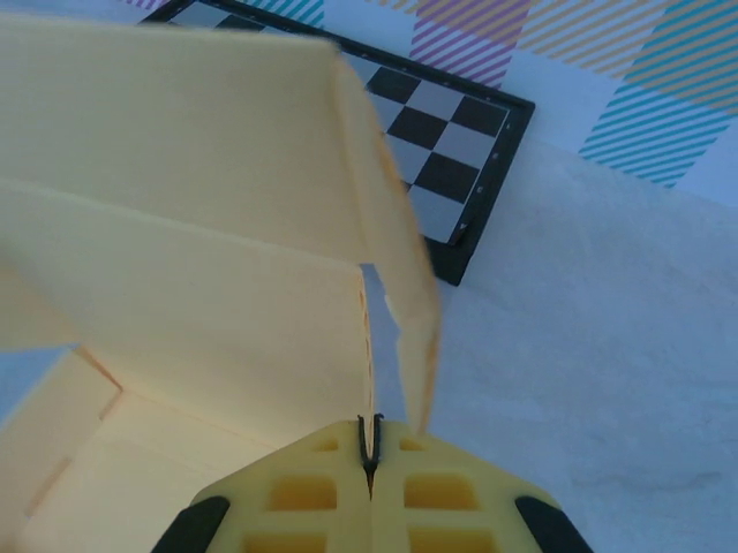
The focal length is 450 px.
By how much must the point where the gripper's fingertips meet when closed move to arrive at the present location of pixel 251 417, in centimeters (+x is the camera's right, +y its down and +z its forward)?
(-5.3, 2.9, 11.5)

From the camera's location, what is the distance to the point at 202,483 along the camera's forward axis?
0.218 metres

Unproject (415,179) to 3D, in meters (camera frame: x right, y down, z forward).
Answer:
(0.038, -0.073, 0.334)

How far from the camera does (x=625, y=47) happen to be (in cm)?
33.8

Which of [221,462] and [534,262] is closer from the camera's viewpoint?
[221,462]

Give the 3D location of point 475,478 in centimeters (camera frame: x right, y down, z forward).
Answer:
(1.7, 3.0, 6.7)

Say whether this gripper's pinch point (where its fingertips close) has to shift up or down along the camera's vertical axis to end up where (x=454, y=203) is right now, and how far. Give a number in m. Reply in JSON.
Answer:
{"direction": "up", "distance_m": 0.089}

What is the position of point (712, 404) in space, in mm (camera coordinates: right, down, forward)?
(233, 85, 300)

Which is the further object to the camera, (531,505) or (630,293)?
(630,293)

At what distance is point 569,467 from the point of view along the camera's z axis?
273 millimetres

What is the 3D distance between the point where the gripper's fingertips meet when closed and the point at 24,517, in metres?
0.213

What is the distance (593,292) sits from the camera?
34.1cm

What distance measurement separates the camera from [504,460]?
27.2 centimetres

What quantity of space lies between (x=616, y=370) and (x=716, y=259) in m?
0.150

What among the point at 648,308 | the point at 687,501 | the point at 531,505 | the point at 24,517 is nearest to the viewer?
the point at 531,505

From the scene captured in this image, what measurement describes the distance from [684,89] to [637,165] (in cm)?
7.4

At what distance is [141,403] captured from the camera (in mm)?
238

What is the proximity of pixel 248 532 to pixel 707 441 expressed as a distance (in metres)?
0.336

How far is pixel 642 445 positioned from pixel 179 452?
0.275 meters

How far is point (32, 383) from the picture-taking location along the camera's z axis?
0.906ft

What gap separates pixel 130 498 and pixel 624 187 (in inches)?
17.13

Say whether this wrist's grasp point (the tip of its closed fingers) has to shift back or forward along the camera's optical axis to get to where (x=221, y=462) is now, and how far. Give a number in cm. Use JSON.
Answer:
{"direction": "forward", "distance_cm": 13.0}

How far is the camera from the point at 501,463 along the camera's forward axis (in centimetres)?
27.1

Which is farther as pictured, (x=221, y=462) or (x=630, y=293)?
(x=630, y=293)

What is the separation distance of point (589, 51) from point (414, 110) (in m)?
0.141

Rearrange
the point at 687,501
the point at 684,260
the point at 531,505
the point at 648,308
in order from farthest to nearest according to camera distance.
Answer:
the point at 684,260, the point at 648,308, the point at 687,501, the point at 531,505

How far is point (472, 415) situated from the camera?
0.285 metres
